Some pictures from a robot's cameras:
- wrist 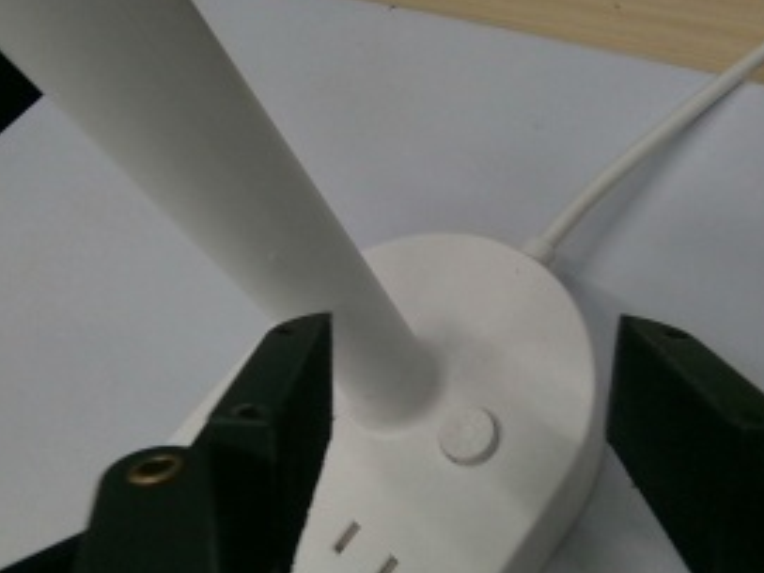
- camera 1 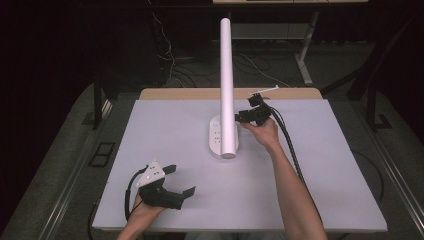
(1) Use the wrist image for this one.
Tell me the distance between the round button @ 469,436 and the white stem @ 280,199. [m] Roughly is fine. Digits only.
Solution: 0.08
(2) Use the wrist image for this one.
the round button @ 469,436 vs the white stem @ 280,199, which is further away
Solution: round button
